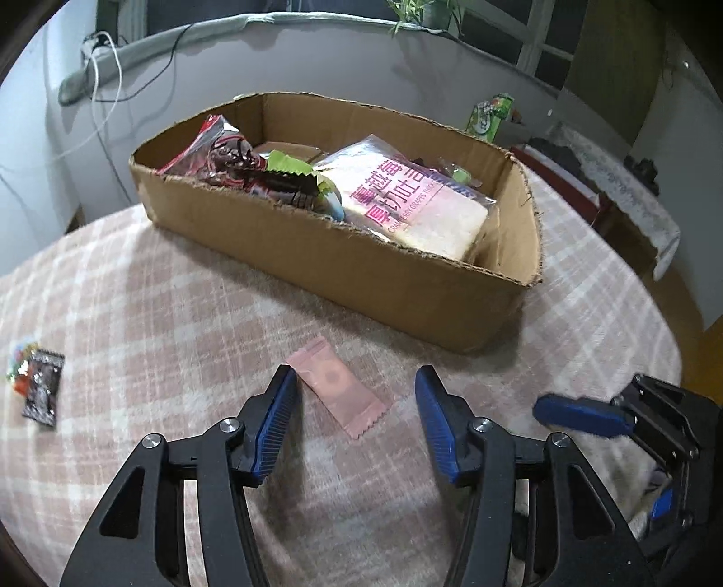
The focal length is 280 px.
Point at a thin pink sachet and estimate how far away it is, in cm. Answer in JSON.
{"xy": [350, 402], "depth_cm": 12.0}
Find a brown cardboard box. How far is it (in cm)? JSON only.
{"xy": [450, 304], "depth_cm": 10.9}
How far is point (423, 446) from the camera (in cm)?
11.0
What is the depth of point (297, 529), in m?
0.082
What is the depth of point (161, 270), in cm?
14.9
